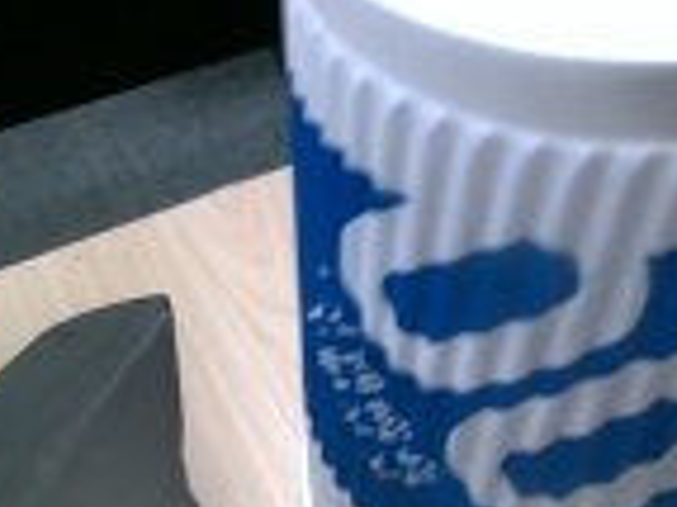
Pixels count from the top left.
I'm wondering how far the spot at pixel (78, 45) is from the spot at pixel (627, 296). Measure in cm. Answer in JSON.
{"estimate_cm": 138.8}

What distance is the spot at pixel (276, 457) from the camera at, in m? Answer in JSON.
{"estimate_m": 0.498}

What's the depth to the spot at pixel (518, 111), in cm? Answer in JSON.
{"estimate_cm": 7.7}

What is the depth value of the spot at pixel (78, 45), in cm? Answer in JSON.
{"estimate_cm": 139.8}

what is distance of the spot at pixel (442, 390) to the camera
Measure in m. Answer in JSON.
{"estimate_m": 0.099}

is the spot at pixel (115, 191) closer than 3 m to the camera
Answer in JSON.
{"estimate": true}

